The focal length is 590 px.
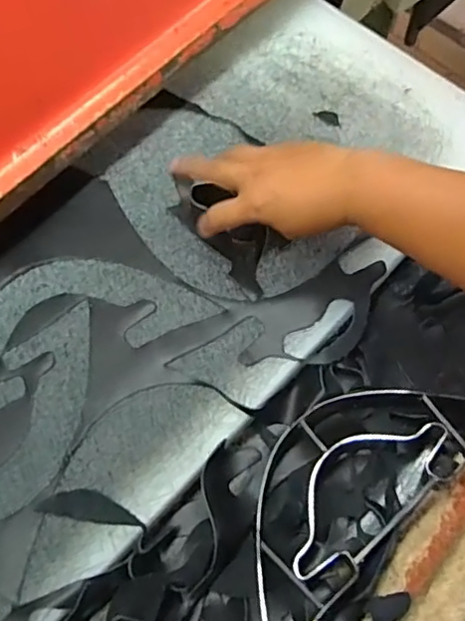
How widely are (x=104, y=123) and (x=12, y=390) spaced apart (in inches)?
9.67

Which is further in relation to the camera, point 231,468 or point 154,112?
point 154,112

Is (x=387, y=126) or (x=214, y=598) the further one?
(x=387, y=126)

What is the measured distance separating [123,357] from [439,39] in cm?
183.3

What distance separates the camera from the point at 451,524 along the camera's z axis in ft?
1.51

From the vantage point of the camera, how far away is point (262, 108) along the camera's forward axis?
60.8 cm

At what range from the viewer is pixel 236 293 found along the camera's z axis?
1.729 ft

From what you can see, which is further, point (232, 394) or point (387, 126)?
point (387, 126)

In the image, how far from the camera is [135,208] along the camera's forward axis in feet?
1.85

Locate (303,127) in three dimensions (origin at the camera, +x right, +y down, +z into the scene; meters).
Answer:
(0.072, -0.187, 0.600)

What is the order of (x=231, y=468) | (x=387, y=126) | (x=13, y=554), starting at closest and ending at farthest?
(x=13, y=554) → (x=231, y=468) → (x=387, y=126)

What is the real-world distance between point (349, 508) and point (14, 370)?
0.30m

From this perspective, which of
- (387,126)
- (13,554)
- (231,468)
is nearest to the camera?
(13,554)

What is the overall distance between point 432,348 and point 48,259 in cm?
36.2

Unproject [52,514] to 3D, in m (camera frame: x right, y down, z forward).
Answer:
(-0.138, 0.157, 0.455)

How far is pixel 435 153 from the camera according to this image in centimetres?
58.3

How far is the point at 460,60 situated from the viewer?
6.293 ft

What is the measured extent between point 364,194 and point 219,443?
0.738 ft

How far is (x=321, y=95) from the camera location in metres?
0.62

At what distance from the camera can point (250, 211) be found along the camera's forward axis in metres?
0.47

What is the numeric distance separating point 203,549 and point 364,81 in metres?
0.49

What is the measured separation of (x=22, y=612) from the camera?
42.3 centimetres

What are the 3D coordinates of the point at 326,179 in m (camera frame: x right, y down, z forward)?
(0.071, -0.098, 0.442)
